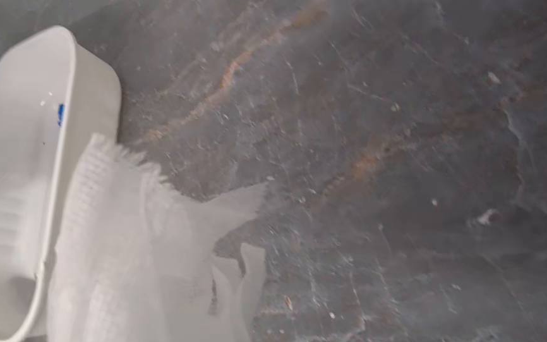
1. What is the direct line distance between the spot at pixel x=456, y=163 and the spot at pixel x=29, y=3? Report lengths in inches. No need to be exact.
approximately 21 inches
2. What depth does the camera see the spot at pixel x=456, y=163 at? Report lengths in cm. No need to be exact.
approximately 23 centimeters
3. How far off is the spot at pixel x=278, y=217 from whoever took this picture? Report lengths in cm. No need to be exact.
approximately 27 centimeters
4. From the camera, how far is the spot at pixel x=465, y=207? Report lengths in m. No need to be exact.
approximately 0.23 meters
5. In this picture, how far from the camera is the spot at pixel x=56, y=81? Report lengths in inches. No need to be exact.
approximately 16 inches
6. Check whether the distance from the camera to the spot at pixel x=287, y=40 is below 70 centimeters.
yes
